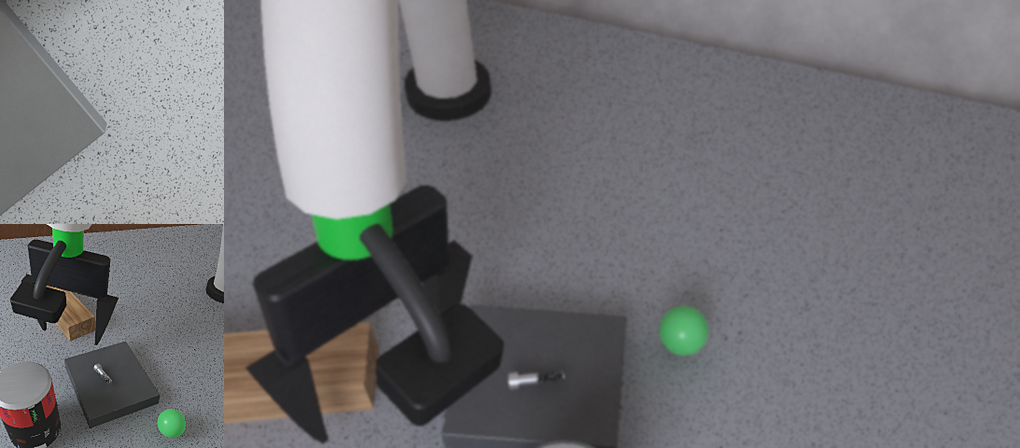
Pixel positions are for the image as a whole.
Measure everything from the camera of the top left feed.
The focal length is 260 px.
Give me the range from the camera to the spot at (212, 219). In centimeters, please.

16.5 cm

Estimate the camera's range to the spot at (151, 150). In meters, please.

0.158 m

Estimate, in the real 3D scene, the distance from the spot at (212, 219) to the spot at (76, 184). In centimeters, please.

9.2 cm

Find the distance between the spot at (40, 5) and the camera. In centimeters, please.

14.5 cm

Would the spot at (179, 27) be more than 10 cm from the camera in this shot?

Yep

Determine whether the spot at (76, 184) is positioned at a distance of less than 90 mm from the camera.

Nope

